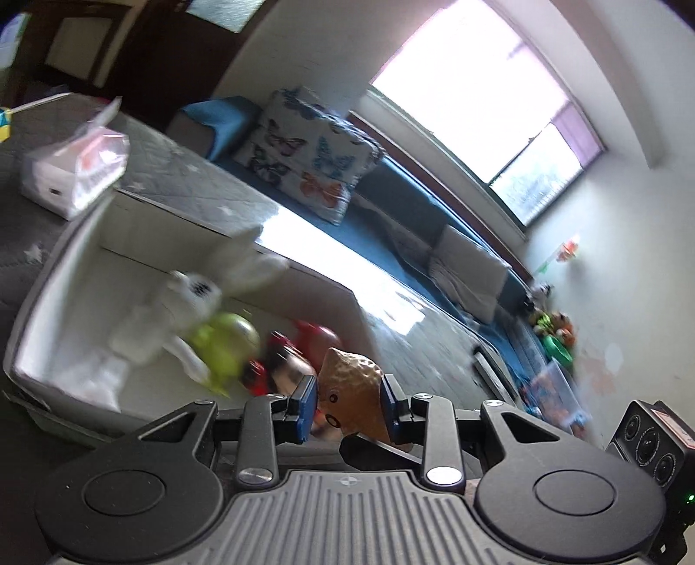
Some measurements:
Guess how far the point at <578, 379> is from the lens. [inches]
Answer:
It's 71.0 inches away.
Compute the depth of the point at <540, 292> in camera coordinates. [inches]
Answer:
Around 90.5 inches.
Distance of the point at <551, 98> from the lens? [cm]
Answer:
Estimated at 205.7 centimeters.
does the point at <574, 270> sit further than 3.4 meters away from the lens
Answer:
nope
